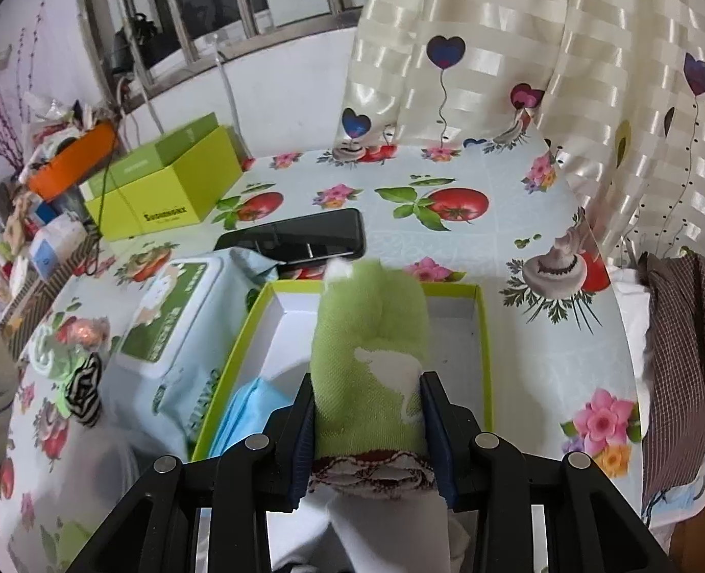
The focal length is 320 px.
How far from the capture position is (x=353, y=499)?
0.108m

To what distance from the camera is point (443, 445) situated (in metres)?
0.075

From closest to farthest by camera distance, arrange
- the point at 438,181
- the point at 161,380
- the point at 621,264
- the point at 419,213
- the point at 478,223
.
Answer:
the point at 161,380 < the point at 478,223 < the point at 419,213 < the point at 438,181 < the point at 621,264

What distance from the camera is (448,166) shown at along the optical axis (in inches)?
14.79

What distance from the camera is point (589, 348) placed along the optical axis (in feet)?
0.510

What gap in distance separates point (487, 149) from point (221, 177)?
389mm

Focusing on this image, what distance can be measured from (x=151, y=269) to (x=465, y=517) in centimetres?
41.3

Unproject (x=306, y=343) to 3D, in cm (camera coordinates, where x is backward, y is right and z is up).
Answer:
(-22.2, -3.4, -4.1)

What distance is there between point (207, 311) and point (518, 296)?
219 mm

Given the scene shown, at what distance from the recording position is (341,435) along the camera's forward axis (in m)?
0.090

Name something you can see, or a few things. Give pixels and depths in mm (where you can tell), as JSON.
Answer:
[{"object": "phone", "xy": [298, 244], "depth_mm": 292}, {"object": "fuzzy green sock", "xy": [369, 357], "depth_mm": 106}, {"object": "checked shirt", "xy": [686, 352]}, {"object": "fruit-and-flower oilcloth", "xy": [523, 198], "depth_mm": 275}]

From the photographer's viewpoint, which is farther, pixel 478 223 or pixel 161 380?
pixel 478 223

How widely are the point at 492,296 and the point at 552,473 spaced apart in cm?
17.7

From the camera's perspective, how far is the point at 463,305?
19.9 centimetres

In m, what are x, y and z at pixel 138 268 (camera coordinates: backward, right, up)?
(-0.358, -0.294, 0.028)

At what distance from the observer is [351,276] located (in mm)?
124

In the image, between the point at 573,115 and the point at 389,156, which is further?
the point at 389,156

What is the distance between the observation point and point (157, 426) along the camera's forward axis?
14.0 cm
